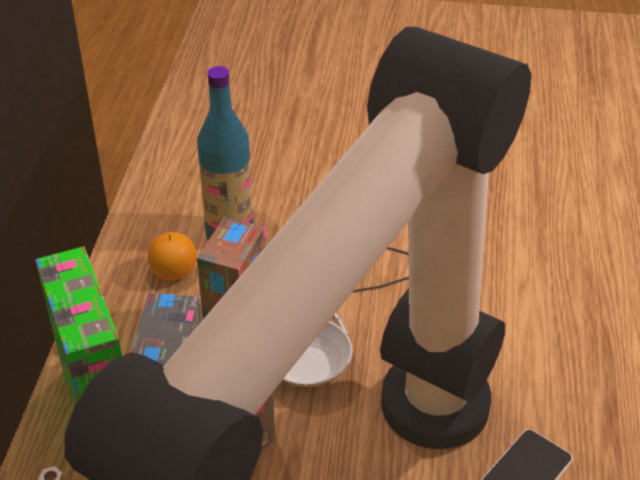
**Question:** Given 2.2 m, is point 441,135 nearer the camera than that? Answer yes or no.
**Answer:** Yes.

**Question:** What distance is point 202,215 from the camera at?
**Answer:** 1.70 m, roughly.

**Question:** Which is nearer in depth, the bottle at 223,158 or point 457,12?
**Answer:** It looks like the bottle at 223,158 is nearer.

